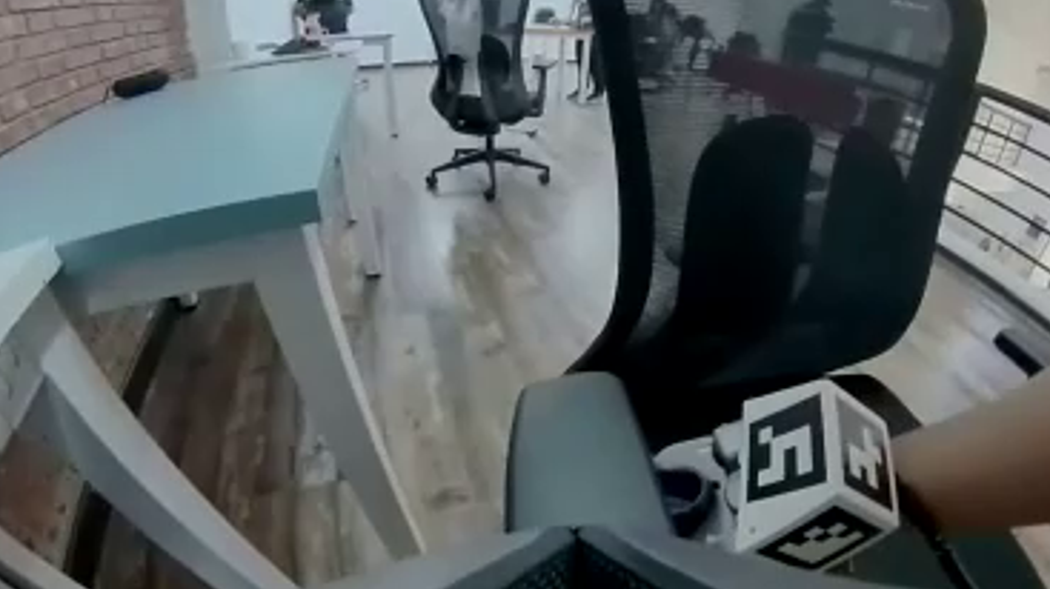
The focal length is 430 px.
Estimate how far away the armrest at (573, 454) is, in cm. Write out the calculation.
Real size: about 8.2 cm
Edges: (507, 454), (650, 454)
Size in pixels = 650 - 507 = 143 px
Depth = focal length * real size / size in pixels = 430 * 8.2 / 143 = 24.7 cm
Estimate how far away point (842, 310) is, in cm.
48.3
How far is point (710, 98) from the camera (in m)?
0.354
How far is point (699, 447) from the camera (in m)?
0.293
